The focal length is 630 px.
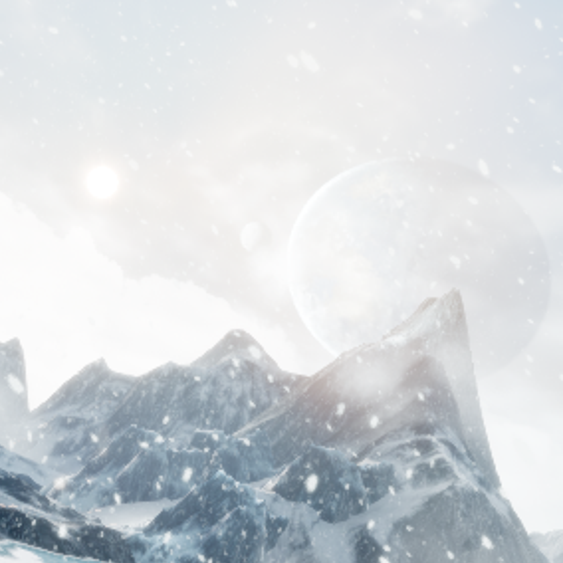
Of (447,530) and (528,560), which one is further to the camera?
(528,560)

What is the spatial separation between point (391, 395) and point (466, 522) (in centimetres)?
2201

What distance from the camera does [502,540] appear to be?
4503cm

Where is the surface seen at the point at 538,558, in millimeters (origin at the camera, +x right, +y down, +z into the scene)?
(17176, 18547, 51250)

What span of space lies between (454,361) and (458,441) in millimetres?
13550

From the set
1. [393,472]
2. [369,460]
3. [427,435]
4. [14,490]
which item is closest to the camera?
[14,490]

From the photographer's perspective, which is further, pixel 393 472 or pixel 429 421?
pixel 429 421

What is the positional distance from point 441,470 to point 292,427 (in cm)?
1634

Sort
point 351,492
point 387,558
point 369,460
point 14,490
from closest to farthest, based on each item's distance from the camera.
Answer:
point 14,490 → point 387,558 → point 351,492 → point 369,460

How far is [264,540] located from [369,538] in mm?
6870

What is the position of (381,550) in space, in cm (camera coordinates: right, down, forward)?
(545, 1556, 4244)

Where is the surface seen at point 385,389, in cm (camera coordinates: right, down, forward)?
(952, 990, 6709)

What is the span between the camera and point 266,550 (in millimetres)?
41142

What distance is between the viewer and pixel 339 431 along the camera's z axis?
207 feet

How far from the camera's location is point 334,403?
65693 millimetres

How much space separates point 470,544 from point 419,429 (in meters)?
15.9

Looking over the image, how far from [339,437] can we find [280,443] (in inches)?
217

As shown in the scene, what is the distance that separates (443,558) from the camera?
42269 millimetres

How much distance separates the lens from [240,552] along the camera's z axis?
39.1m

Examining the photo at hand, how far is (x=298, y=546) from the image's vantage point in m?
42.0

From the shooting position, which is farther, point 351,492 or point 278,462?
point 278,462

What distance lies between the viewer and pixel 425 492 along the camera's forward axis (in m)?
49.4

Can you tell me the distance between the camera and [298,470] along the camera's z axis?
4766cm
